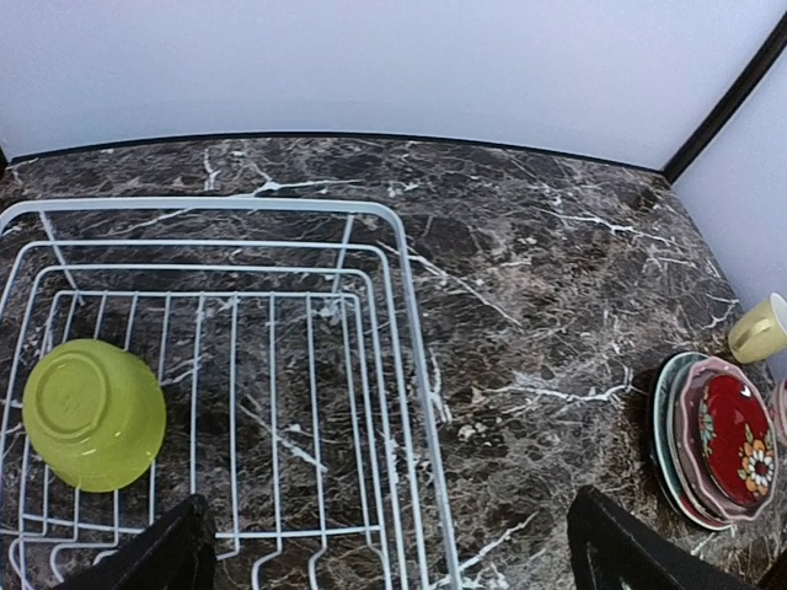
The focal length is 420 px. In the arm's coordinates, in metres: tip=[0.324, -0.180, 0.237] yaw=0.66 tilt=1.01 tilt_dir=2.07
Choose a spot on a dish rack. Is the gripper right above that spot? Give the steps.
Dish rack: pixel (268, 310)
Where the gripper would land: (315, 531)
Offset right in the image ~ -0.052 m
Offset up in the image ~ 0.181 m
Image right, in the arm's axes = (cos(yaw), sin(yaw)) = (cos(0.66), sin(0.66)) = (0.790, 0.613)
Image up, in the arm's axes = (-sin(yaw), cos(yaw)) = (-0.613, 0.790)
Move = offset right * image right + offset up * image up = -0.052 * (0.790, 0.613) + 0.181 * (-0.613, 0.790) = (-0.152, 0.111) m
Target = tip + move = (0.324, -0.180) + (-0.152, 0.111) = (0.172, -0.069) m
Distance to move = sqrt((-0.152)**2 + 0.111**2) = 0.188 m
Lined up (within 0.02 m)? 0.188 >= 0.02, so no
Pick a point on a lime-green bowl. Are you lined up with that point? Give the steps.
Lime-green bowl: pixel (94, 411)
Where the gripper would land: (315, 531)
Offset right in the image ~ -0.151 m
Offset up in the image ~ 0.052 m
Image right, in the arm's axes = (cos(yaw), sin(yaw)) = (cos(0.66), sin(0.66)) = (0.790, 0.613)
Image up, in the arm's axes = (-sin(yaw), cos(yaw)) = (-0.613, 0.790)
Move = offset right * image right + offset up * image up = -0.151 * (0.790, 0.613) + 0.052 * (-0.613, 0.790) = (-0.151, -0.051) m
Target = tip + move = (0.324, -0.180) + (-0.151, -0.051) = (0.173, -0.231) m
Distance to move = sqrt((-0.151)**2 + (-0.051)**2) = 0.159 m
Lined up (within 0.02 m)? 0.159 >= 0.02, so no
